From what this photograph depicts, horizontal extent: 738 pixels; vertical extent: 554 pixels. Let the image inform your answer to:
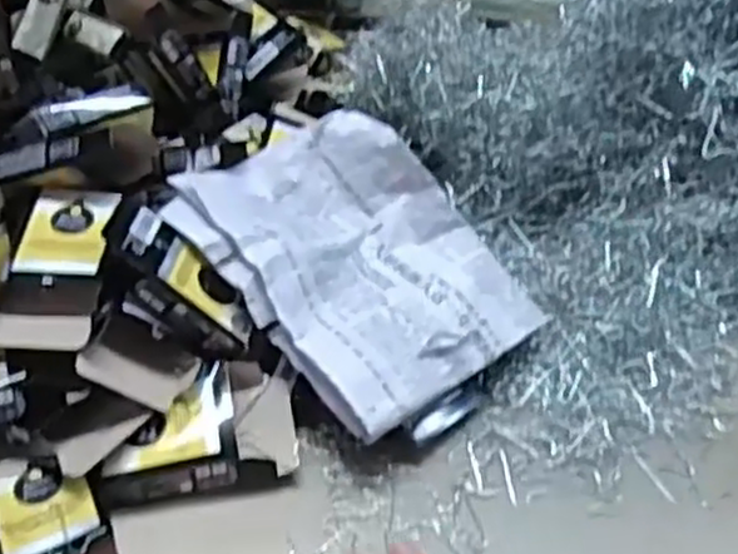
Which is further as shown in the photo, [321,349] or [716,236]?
[716,236]

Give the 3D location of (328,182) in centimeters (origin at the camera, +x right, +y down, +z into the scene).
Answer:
(-2.5, -5.9, 55.5)

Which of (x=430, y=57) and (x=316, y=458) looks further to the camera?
(x=430, y=57)

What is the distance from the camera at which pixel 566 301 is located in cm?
54.9

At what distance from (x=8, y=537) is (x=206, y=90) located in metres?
0.324

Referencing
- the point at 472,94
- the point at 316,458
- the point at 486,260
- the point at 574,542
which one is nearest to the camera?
the point at 574,542

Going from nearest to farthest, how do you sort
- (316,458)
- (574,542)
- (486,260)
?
(574,542), (316,458), (486,260)

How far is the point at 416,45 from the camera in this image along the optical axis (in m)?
0.627

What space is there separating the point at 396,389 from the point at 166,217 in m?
0.163

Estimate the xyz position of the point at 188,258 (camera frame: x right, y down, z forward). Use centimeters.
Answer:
(-10.0, -1.0, 49.5)

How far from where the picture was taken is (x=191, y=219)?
506 millimetres

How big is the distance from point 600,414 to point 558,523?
0.073 m

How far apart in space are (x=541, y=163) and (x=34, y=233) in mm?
323

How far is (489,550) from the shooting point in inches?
17.24

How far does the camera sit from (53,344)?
460 millimetres

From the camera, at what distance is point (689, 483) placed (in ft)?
1.534

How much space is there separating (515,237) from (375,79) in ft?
0.490

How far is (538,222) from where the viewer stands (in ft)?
1.996

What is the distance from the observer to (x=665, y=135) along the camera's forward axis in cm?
58.1

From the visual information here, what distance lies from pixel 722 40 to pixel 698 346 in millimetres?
193

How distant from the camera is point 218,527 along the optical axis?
0.450 meters

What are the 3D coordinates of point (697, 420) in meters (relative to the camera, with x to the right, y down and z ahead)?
(0.180, 0.079, 0.498)

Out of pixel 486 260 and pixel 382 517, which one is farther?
pixel 486 260
